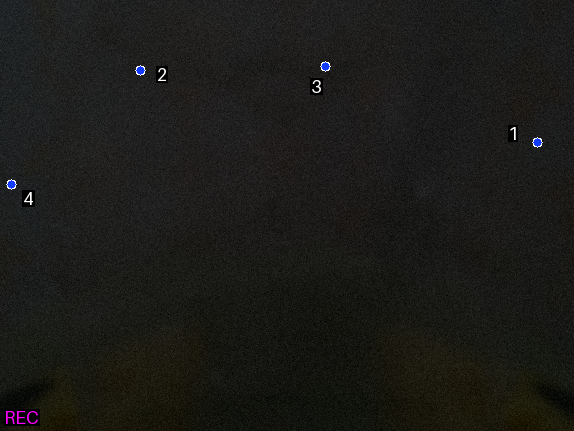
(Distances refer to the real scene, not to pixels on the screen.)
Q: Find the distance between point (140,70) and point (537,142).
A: 27.9 cm
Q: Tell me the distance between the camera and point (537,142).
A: 24.0 cm
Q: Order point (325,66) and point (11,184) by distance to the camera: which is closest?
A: Point (11,184)
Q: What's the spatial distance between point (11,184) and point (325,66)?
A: 22.7 cm
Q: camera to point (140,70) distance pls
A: 24.0 cm
